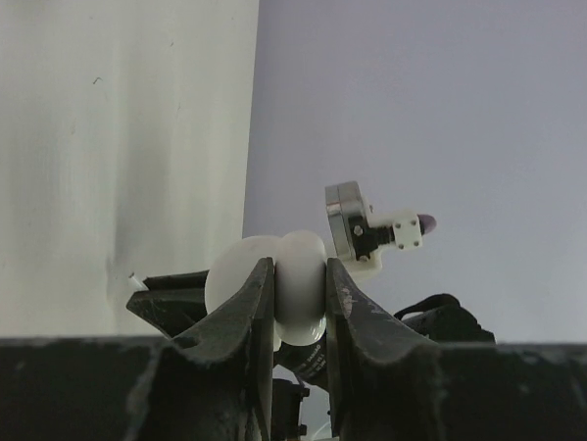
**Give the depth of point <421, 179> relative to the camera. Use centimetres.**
77.6

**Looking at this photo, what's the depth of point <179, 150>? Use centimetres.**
38.3

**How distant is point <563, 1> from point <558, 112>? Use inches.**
8.1

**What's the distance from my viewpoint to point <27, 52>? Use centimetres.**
17.9

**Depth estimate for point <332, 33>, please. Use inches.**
29.3

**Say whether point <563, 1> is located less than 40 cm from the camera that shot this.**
No

